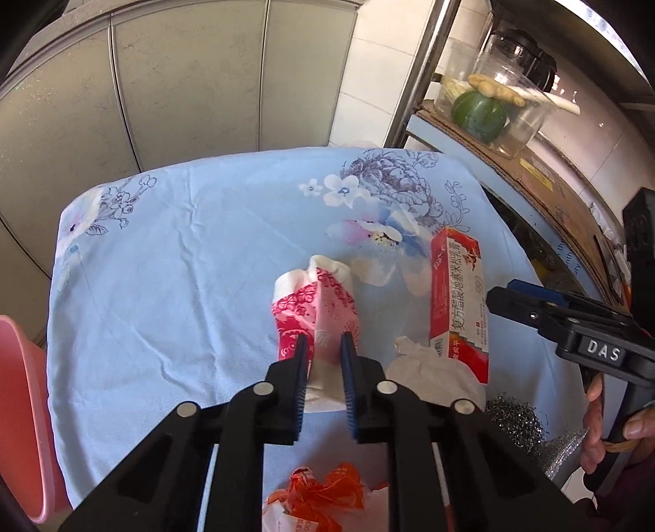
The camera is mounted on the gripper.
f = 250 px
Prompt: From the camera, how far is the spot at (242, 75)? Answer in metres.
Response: 0.492 m.

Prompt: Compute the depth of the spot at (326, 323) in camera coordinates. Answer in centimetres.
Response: 12.9 cm.

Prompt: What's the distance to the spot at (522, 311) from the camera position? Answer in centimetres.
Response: 12.1 cm.

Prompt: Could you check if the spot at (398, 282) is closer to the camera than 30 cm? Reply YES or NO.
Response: YES.

